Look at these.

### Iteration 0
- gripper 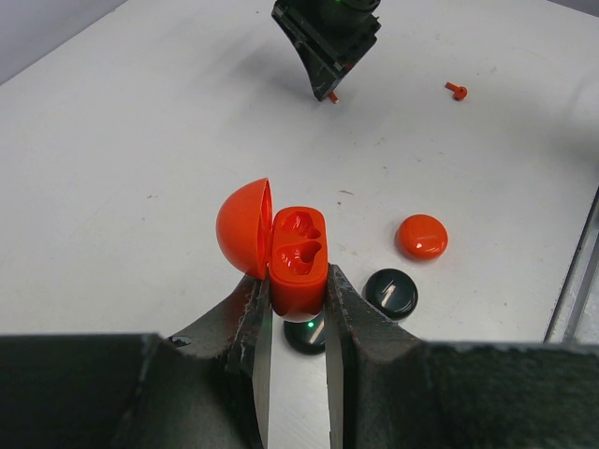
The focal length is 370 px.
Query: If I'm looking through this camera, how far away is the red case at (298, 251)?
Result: 5.3 in from the camera.
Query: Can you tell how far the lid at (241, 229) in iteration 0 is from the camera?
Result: Depth: 4.7 in.

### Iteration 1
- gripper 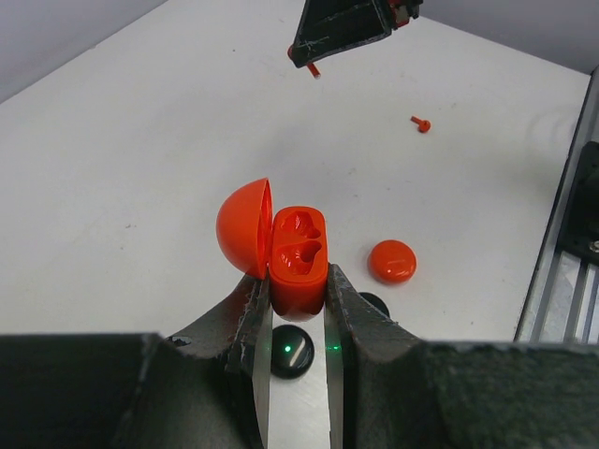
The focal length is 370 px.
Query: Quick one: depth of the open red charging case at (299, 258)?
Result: The open red charging case at (299, 258) sits about 5.2 in away.
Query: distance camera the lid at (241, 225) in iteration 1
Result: Around 4.7 in.
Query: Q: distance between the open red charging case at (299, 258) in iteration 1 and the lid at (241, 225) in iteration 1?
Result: About 1.0 in, straight-line.

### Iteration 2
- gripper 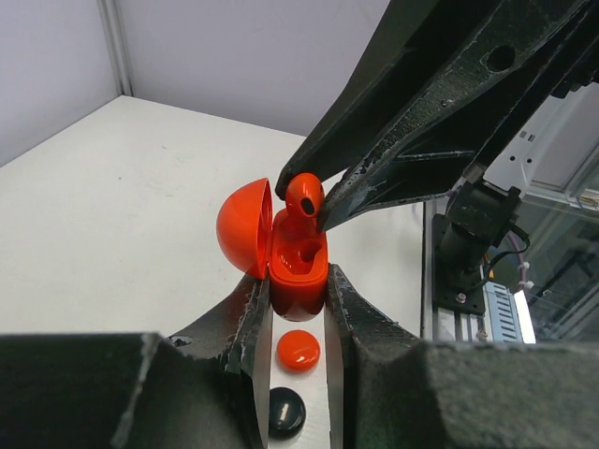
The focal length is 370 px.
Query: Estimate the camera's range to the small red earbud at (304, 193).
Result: Estimated at 4.8 in.

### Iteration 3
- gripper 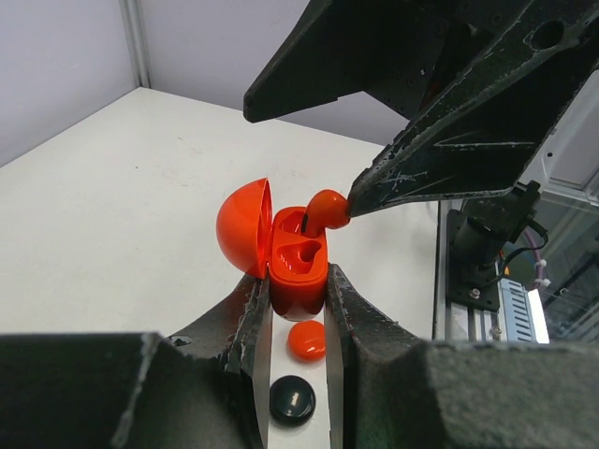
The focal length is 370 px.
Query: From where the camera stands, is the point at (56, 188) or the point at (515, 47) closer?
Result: I'd say the point at (515, 47).
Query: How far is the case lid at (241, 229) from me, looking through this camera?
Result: Around 4.7 in.
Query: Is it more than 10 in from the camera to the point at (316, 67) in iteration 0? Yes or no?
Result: yes
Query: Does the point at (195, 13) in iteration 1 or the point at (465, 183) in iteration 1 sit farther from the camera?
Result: The point at (195, 13) in iteration 1 lies farther out.
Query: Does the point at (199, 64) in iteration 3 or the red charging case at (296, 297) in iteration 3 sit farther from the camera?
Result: The point at (199, 64) in iteration 3 is further away.
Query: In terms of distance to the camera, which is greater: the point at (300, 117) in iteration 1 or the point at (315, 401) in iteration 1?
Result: The point at (300, 117) in iteration 1 lies farther out.
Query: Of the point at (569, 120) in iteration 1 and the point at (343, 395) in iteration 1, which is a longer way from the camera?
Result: The point at (569, 120) in iteration 1 is deeper.
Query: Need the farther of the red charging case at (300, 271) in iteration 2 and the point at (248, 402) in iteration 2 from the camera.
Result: The red charging case at (300, 271) in iteration 2 is the more distant one.
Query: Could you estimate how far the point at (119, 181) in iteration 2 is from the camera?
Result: Somewhere near 24.1 in.
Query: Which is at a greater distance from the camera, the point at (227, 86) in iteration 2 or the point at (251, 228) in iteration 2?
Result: The point at (227, 86) in iteration 2 sits farther back.
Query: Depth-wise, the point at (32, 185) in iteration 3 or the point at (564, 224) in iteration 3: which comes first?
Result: The closer one is the point at (32, 185) in iteration 3.
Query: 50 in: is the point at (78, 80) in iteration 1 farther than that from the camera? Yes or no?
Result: no
